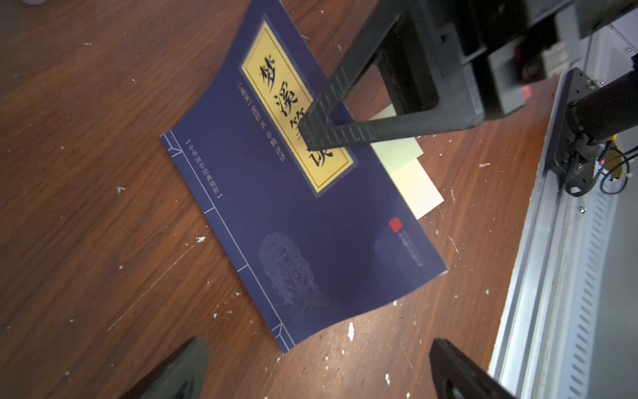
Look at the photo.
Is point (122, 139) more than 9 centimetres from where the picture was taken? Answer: yes
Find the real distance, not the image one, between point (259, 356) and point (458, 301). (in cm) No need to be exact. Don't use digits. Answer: nineteen centimetres
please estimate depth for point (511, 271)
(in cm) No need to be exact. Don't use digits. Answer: twenty-five centimetres
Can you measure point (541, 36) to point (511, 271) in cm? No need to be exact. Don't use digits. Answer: twenty-four centimetres
